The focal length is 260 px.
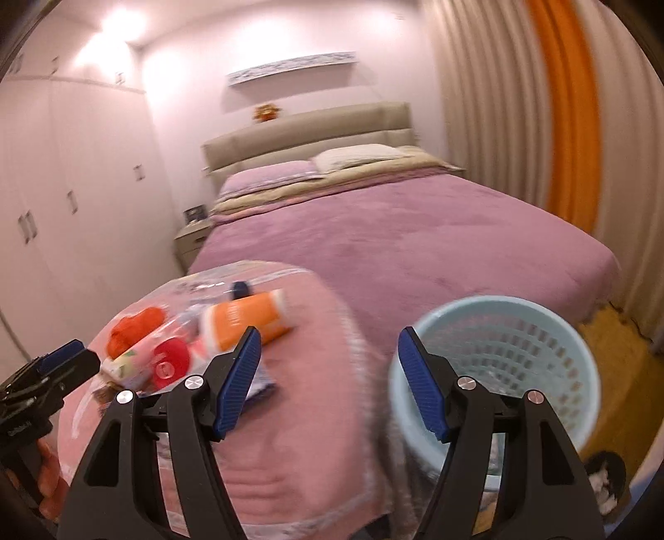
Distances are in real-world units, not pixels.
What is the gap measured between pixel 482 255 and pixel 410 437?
26.69 inches

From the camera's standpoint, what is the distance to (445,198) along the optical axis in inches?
46.84

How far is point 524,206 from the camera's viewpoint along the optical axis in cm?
95.8

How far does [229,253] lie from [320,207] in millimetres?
563

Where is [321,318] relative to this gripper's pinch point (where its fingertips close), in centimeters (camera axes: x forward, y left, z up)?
(19.9, 1.5, -2.6)

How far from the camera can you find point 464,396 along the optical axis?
6.7 centimetres

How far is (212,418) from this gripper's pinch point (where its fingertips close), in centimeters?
7.7

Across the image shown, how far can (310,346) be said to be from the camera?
291mm

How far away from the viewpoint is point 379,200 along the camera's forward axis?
52.01 inches

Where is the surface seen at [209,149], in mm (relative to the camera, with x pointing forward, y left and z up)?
(1832, 1047, 1029)

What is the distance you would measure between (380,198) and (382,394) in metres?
1.238

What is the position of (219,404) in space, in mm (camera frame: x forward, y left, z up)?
(68, 36, -43)

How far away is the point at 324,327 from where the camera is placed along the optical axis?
0.314 meters

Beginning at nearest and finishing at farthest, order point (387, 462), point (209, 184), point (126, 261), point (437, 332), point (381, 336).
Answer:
point (387, 462), point (437, 332), point (381, 336), point (126, 261), point (209, 184)

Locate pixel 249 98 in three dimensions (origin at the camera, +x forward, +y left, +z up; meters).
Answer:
(1.823, 0.739, 1.529)

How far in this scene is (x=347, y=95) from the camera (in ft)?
6.465

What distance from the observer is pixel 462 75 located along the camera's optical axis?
153.7 centimetres

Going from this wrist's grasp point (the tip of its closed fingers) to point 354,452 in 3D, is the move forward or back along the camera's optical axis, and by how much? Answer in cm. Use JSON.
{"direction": "forward", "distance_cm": 5.6}

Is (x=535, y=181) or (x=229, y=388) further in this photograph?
(x=535, y=181)

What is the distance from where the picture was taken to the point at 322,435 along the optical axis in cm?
19.7

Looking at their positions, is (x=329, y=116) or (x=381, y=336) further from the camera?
(x=329, y=116)

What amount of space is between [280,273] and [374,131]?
6.777 ft

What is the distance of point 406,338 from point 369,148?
1.922 meters

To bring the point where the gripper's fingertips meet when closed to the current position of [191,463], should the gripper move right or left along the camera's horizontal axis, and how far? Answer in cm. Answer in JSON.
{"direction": "left", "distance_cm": 3.6}

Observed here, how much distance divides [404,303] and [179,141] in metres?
2.415

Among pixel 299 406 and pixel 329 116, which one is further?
pixel 329 116

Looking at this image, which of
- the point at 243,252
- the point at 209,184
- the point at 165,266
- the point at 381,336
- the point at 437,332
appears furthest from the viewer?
the point at 209,184
